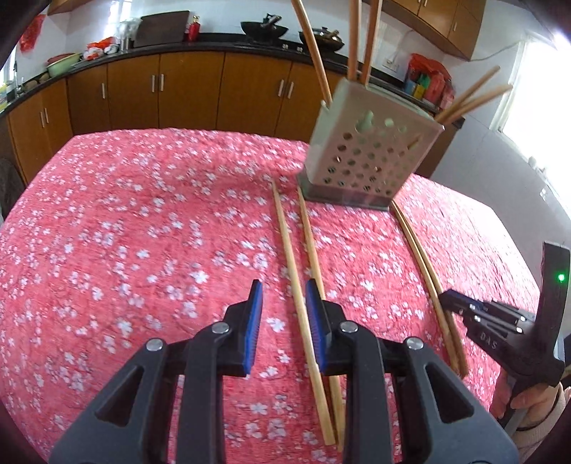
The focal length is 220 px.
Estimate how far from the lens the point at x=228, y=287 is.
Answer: 16.3 cm.
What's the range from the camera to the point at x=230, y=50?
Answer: 85.3 cm.
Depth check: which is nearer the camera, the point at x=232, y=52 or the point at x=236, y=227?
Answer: The point at x=236, y=227.
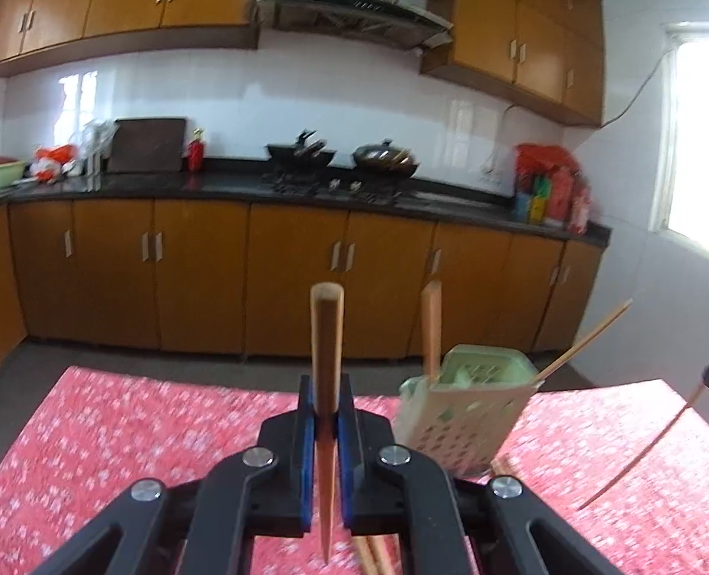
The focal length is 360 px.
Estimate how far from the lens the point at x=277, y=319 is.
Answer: 150.8 cm.
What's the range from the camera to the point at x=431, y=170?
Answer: 199.2 cm.
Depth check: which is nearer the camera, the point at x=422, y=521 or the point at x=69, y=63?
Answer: The point at x=422, y=521.
